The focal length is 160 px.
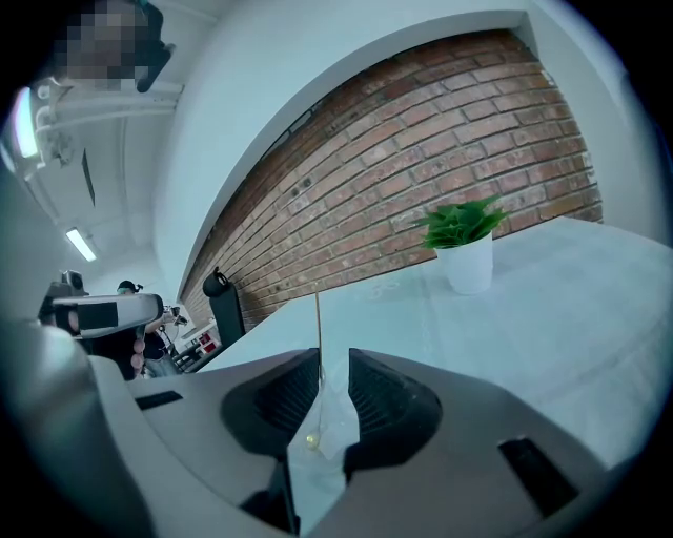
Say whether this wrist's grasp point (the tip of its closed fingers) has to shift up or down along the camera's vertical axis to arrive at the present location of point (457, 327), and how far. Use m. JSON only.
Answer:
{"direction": "down", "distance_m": 0.030}

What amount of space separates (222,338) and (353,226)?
4.110 ft

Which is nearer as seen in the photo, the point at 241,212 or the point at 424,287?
the point at 424,287

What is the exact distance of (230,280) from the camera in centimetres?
110.7

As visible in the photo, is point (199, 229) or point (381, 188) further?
point (199, 229)

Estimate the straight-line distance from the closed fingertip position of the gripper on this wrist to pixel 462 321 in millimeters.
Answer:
216

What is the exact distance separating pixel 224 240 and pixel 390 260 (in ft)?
3.524

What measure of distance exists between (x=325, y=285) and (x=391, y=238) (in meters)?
0.347

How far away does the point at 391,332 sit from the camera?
10.10 inches

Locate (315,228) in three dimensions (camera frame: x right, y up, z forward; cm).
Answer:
(-7.6, 16.5, 62.1)

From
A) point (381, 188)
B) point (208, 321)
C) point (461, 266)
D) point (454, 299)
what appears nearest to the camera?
point (461, 266)

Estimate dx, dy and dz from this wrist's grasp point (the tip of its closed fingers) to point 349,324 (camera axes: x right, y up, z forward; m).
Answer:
(0.040, -0.071, 0.244)

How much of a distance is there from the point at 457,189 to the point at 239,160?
2.592 ft

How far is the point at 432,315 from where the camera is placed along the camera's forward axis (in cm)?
24.1

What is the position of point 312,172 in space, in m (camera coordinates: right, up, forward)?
(-0.084, 0.367, 0.544)

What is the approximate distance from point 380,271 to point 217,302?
114.0 centimetres

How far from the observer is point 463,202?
36.9 cm

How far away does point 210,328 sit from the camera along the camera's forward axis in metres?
1.288

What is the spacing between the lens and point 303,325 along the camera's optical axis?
46.3cm

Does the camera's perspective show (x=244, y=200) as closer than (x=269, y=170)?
No

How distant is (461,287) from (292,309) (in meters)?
0.605

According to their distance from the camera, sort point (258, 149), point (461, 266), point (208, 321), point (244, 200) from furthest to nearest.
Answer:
point (208, 321)
point (244, 200)
point (258, 149)
point (461, 266)

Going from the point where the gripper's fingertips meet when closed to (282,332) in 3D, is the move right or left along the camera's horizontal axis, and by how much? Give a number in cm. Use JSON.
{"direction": "left", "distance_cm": 16.0}

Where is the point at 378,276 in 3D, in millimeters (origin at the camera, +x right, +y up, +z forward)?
(155, -26, 559)

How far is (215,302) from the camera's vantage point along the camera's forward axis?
1.015 metres

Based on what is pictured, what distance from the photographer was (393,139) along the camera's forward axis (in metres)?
0.390

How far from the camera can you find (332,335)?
337 mm
